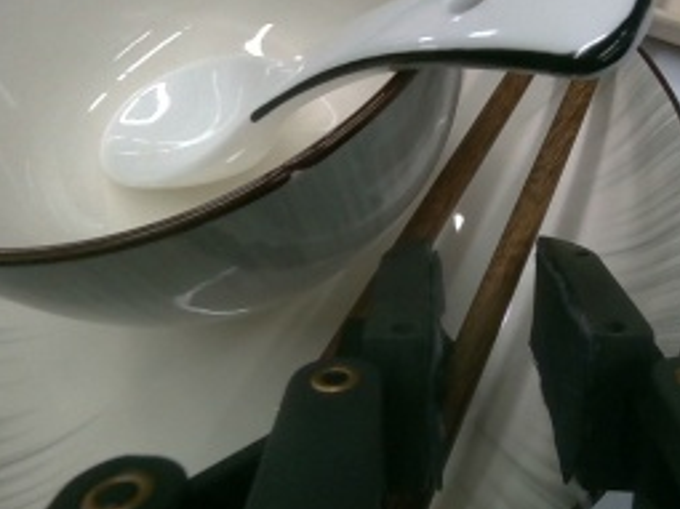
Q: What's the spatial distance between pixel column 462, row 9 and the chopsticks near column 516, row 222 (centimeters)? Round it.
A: 6 cm
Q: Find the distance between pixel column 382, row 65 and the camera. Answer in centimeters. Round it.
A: 8 cm
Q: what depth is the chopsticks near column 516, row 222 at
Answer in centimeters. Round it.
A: 12 cm
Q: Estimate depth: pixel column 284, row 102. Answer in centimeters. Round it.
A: 10 cm
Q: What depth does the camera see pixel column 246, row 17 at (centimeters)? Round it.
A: 15 cm
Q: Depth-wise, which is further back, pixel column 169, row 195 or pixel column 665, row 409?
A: Pixel column 169, row 195
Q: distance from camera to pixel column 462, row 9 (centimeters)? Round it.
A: 7 cm
